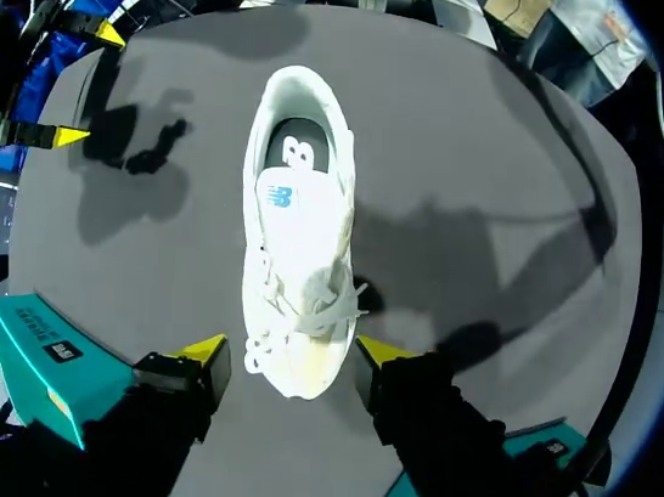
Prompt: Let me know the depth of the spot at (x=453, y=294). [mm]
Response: 263 millimeters.

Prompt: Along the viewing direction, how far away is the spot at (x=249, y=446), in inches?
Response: 10.1 inches.

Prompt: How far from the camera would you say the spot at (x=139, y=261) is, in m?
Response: 0.265 meters.

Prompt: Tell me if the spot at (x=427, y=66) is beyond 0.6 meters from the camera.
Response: No.

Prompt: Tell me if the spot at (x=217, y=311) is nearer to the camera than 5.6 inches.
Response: No.

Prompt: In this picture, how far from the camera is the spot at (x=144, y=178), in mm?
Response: 268 millimeters.

